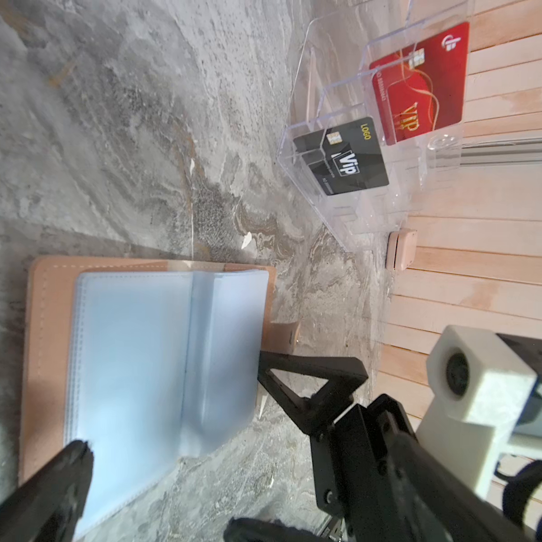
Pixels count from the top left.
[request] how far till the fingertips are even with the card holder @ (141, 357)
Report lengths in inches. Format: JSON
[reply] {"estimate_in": 1.5}
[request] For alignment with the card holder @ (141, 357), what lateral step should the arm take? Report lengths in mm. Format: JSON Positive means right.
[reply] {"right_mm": -42}
